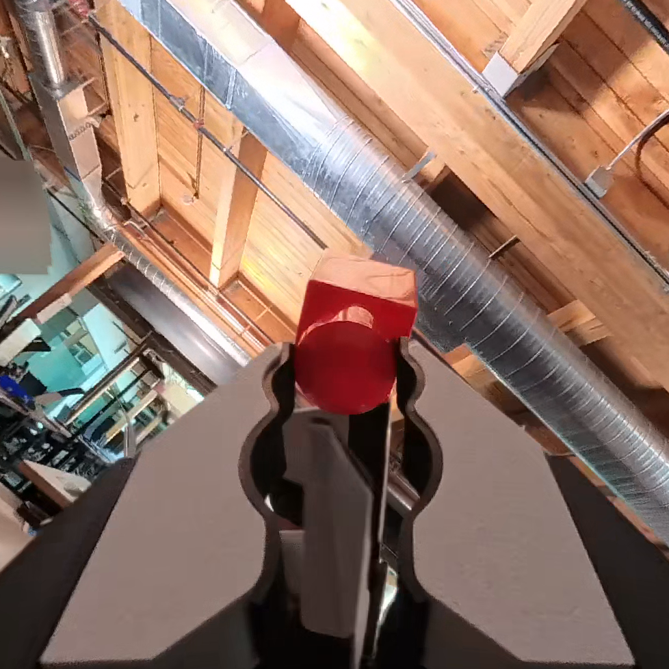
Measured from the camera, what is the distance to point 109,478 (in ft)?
0.292

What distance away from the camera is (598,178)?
8.269ft

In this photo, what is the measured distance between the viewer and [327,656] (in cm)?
15.0

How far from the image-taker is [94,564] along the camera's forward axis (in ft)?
0.241

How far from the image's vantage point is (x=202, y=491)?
0.086m

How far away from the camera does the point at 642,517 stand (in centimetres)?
298.0

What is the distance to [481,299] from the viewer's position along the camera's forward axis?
2.732 metres

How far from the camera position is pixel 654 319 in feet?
8.156
